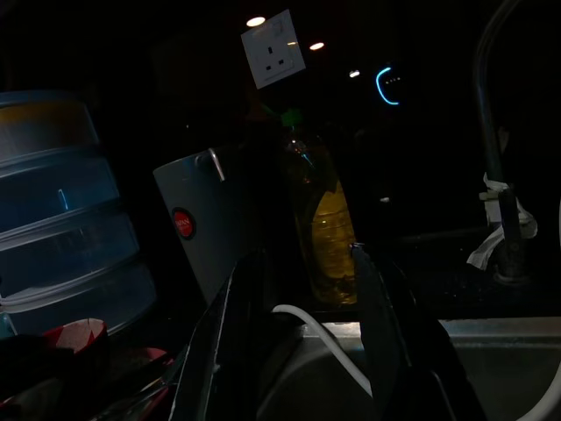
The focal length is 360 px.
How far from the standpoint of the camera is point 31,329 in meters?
0.544

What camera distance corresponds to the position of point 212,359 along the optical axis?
0.220ft

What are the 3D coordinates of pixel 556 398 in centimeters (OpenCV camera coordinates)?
(24.6, 17.8, 31.5)

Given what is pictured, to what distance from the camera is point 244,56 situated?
51.4 centimetres

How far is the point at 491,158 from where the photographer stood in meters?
0.366

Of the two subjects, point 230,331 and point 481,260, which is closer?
point 230,331

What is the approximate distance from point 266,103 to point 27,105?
372mm

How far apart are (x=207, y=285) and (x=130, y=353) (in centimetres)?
12.8

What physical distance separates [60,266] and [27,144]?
0.642 feet

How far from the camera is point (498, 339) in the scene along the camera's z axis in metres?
0.355

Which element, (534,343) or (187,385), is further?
(534,343)

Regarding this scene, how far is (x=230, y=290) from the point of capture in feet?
0.274

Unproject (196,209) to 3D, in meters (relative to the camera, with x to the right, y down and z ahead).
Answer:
(-0.111, 0.010, 0.457)

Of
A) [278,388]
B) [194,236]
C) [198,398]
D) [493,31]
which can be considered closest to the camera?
[198,398]

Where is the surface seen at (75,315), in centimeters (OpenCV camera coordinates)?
(-32.6, 18.0, 54.8)

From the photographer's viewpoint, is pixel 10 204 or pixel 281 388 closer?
pixel 281 388

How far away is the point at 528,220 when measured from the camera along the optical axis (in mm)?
333

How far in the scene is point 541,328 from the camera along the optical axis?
343 millimetres

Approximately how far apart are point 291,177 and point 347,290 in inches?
6.60

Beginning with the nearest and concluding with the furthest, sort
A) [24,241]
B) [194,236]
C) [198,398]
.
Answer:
1. [198,398]
2. [194,236]
3. [24,241]

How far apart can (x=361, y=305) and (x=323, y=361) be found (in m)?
0.363

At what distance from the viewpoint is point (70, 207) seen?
574 mm

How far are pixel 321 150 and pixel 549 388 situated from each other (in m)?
0.330
